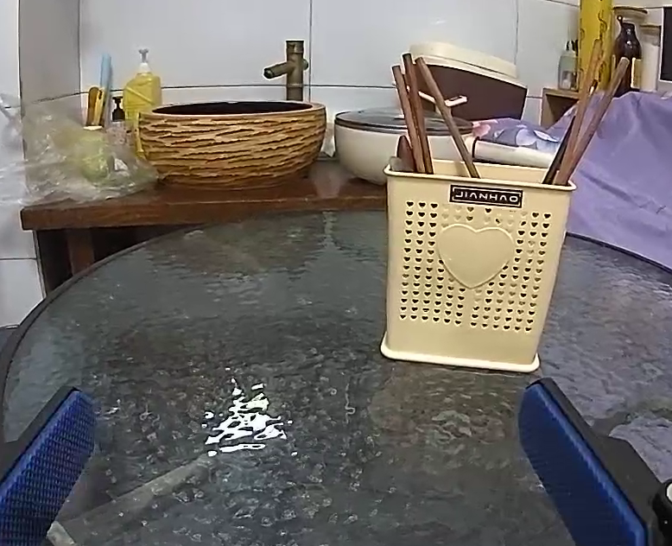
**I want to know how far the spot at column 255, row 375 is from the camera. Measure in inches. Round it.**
16 inches from the camera.

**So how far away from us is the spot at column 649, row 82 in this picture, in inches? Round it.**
43 inches.

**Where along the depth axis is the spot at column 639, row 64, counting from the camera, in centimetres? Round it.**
109 centimetres from the camera.

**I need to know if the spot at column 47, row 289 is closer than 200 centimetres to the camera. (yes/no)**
Yes

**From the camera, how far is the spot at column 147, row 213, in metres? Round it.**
Approximately 0.88 metres.

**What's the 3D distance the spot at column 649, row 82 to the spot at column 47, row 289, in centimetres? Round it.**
Estimated: 146 centimetres.

